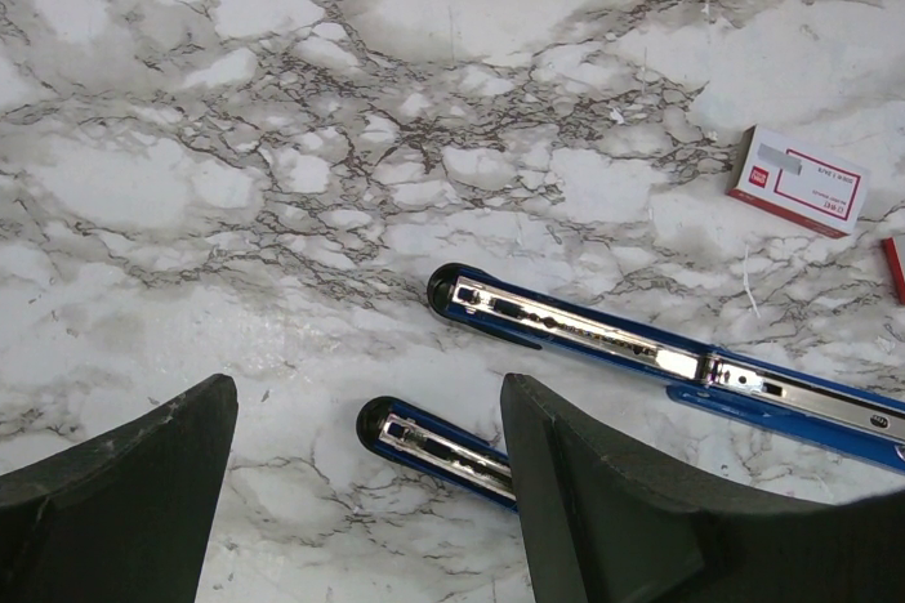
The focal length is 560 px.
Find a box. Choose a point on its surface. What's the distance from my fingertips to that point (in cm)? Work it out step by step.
Where the fingertips would meet: pixel (370, 386), depth ≈ 14.9 cm
Box: pixel (801, 183), depth ≈ 29.8 cm
Forward = object depth − fingertip depth = 29.8 − 14.9 = 14.9 cm
Right of the fingertips ≈ 22.4 cm
Down from the fingertips ≈ -9.0 cm
Straight-line distance = √(forward² + right² + down²) = √(14.9² + 22.4² + (-9.0)²) = 28.4 cm
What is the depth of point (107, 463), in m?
0.085
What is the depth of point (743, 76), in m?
0.313
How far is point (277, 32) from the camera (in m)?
0.300
